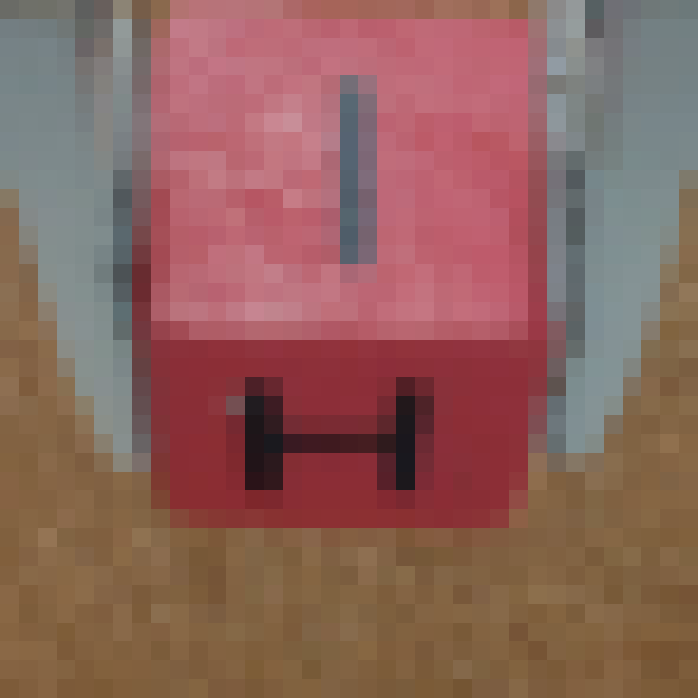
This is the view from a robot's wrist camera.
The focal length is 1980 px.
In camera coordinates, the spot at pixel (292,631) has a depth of 343 mm.
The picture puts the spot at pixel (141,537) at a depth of 352 mm.
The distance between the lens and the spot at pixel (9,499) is 354 mm.
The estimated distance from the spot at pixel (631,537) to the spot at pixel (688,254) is 72 mm.
